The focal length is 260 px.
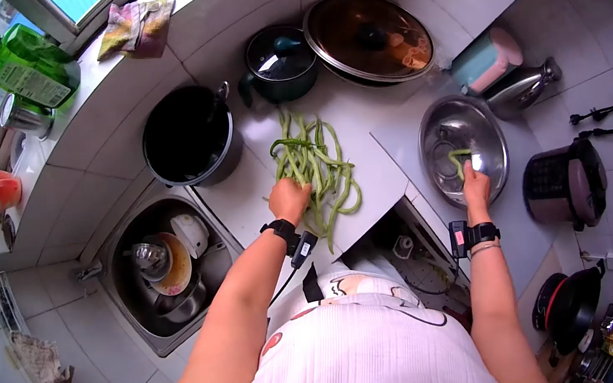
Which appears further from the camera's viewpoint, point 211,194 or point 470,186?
point 211,194

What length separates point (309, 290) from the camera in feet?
1.47

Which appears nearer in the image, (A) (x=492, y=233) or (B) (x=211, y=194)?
(A) (x=492, y=233)

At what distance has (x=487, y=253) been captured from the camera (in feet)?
1.16

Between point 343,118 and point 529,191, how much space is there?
2.095 ft

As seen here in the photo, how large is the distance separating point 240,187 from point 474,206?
1.774 ft

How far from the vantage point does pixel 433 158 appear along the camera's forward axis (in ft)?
2.10

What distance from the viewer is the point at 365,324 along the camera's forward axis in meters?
0.24

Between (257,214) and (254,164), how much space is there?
0.418ft

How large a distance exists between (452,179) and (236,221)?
0.59 m

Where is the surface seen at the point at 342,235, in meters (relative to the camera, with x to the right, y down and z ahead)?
(0.091, 0.111, 0.637)

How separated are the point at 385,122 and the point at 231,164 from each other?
43.3 cm

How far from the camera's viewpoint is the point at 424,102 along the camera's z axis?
28.42 inches

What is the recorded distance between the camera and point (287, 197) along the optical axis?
1.681 feet

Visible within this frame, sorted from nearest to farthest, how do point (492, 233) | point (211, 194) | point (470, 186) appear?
point (492, 233) → point (470, 186) → point (211, 194)

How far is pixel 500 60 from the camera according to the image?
0.44m

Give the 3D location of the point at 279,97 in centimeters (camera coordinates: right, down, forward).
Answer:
(-7.2, -24.0, 62.5)

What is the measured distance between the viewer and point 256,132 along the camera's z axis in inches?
58.76

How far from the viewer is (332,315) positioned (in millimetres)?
260

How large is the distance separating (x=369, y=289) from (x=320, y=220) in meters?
0.22

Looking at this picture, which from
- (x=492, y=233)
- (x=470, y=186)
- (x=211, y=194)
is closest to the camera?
(x=492, y=233)

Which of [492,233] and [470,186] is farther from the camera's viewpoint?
[470,186]

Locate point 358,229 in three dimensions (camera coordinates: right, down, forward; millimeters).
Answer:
(132, 98, 645)
